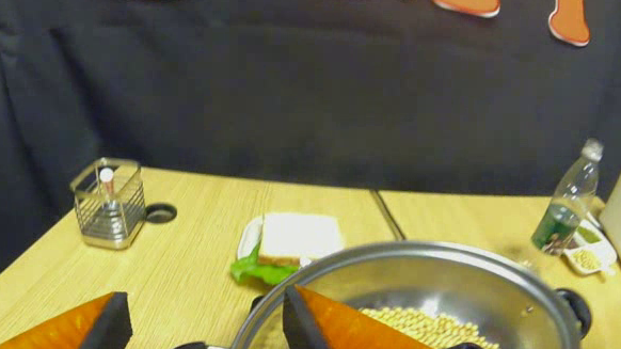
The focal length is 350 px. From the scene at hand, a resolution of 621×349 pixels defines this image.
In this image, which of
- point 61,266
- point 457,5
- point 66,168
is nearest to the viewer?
point 61,266

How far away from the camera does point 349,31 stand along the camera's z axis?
0.512m

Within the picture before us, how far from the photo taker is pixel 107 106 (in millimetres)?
574

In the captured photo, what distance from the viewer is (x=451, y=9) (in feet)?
1.597

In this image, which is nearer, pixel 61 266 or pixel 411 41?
pixel 61 266

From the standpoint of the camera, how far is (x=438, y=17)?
496 millimetres

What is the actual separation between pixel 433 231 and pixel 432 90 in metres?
0.266

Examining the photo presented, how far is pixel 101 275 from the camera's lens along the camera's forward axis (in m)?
0.339

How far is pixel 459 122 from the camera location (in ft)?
1.981

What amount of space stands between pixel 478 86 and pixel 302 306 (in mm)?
581

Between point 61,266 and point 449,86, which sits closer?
point 61,266

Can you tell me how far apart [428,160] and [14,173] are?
850 mm

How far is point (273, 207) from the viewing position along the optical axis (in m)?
0.537

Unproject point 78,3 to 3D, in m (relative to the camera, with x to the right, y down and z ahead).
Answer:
(-0.406, -0.364, 0.446)

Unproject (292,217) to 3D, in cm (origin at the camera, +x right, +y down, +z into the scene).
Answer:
(-2.2, 6.5, 46.2)

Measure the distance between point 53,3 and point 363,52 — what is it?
0.598 metres

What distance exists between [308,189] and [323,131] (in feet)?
0.389

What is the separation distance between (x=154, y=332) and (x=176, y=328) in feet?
0.078

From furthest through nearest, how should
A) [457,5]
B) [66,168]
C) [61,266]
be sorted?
[66,168], [457,5], [61,266]

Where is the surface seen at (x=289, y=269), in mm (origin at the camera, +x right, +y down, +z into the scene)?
(-18, 121, 375)

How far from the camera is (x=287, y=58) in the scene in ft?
1.753

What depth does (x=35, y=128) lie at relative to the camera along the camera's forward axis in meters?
0.520
